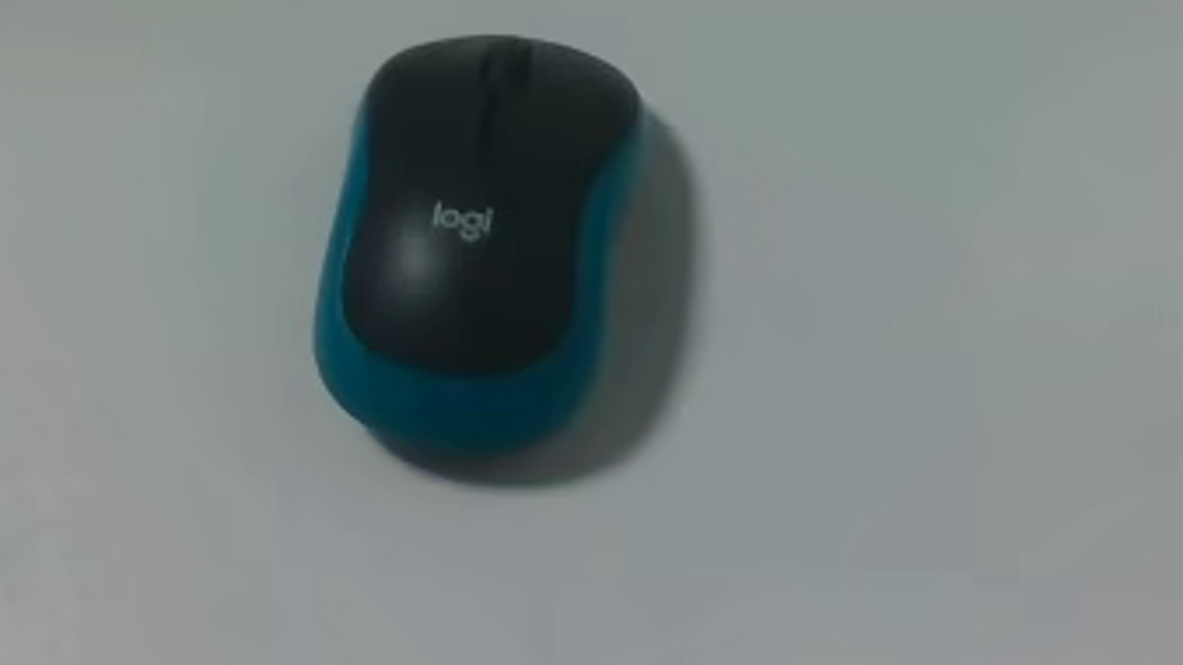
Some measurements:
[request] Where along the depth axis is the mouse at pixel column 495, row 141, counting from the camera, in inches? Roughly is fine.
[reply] About 16 in
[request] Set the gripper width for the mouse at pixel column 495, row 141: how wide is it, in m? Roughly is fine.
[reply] About 0.05 m
